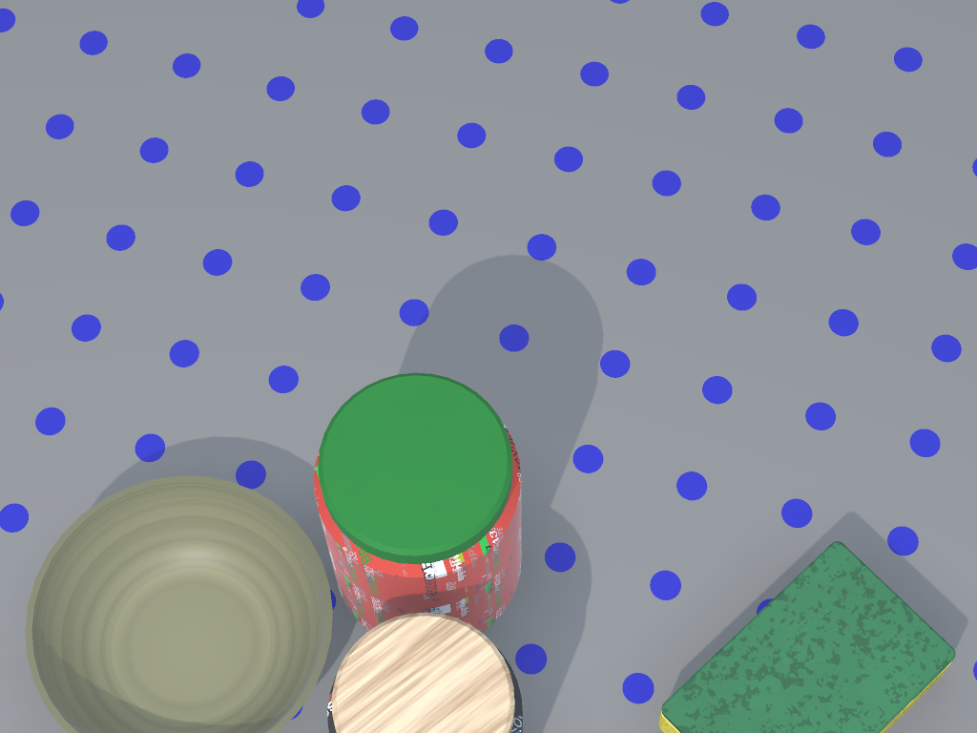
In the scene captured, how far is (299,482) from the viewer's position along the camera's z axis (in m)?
1.048

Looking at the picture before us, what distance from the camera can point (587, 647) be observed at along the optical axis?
101.6 centimetres

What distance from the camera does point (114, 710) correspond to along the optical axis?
0.997 meters

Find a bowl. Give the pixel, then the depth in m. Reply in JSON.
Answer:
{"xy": [179, 613], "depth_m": 1.021}

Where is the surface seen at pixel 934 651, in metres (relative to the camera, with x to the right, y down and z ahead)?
(0.193, 0.124, 0.980)

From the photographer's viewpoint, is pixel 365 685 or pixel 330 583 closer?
pixel 365 685

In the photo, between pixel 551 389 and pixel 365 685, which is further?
pixel 551 389

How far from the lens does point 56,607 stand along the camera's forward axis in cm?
100.0

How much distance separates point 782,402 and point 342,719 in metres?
0.286

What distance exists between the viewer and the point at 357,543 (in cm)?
90.5

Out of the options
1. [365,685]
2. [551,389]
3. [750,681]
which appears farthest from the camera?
[551,389]

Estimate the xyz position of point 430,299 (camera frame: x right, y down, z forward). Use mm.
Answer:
(-28, -32, 1083)

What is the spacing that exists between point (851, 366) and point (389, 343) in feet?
0.717

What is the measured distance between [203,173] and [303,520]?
18.8 cm

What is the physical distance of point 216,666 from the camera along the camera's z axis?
1011mm

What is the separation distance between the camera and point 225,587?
1025 mm

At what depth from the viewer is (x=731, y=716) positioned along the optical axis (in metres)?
0.971

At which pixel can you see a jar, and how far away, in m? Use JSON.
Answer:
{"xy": [421, 502], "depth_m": 0.901}

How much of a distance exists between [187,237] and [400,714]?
308mm
